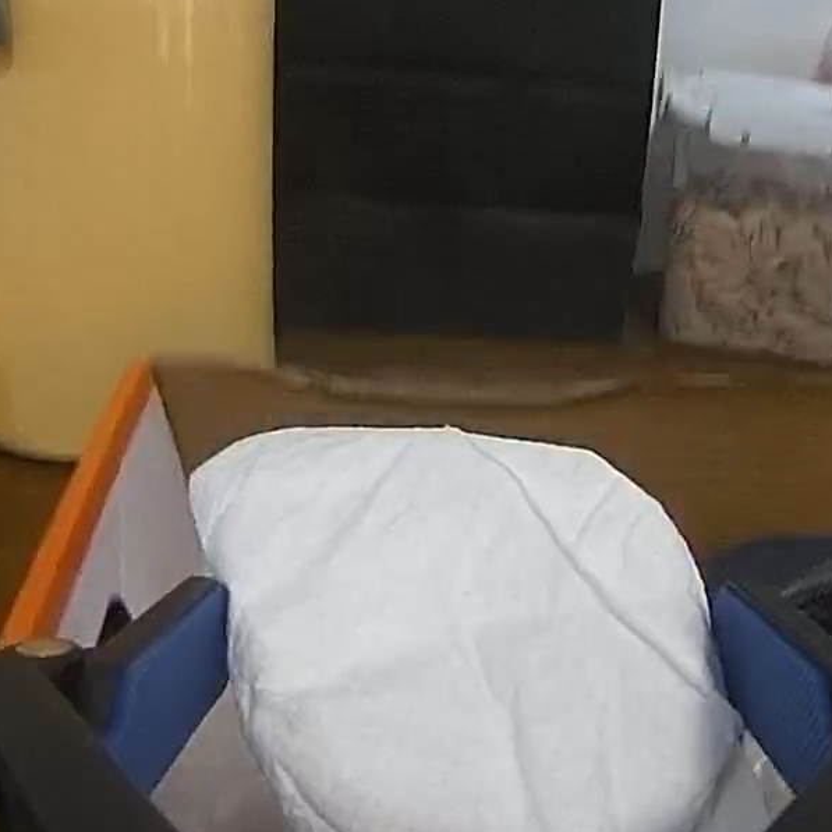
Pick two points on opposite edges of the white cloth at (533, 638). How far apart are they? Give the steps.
True size: about 6.8 cm
Edges: (237, 704), (704, 601)
Apparent size = sqrt((704 - 237)^2 + (704 - 601)^2) = 478 px
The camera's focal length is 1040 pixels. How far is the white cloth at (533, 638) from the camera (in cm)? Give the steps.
Distance from the camera = focal length * true size / apparent size = 1040 * 6.8 / 478 = 14.8 cm
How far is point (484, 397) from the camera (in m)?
0.315
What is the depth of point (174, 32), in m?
0.338
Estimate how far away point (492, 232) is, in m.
0.499
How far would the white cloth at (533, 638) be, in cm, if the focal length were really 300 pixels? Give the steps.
Distance from the camera = focal length * true size / apparent size = 300 * 6.8 / 478 = 4.3 cm
